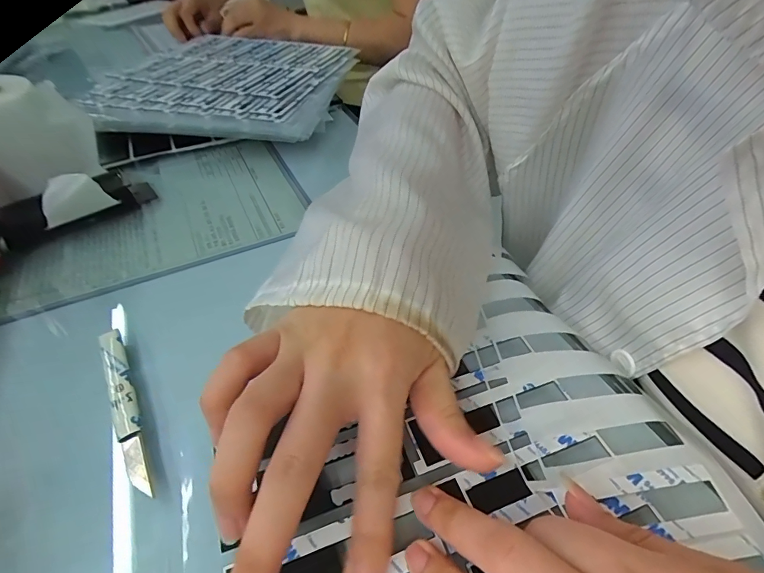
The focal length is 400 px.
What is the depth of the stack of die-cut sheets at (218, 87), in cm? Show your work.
Edge pixels: (78, 99), (328, 113)
Real size across the line of sight ≈ 30.1 cm
Apparent size = √((328 - 78)² + (113 - 99)²) = 250 px
Depth = focal length × real size / apparent size = 400 × 30.1 / 250 = 48.2 cm
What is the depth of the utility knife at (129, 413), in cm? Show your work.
Edge pixels: (112, 329), (138, 490)
Real size across the line of sight ≈ 8.5 cm
Apparent size = √((138 - 112)² + (490 - 329)²) = 163 px
Depth = focal length × real size / apparent size = 400 × 8.5 / 163 = 20.9 cm
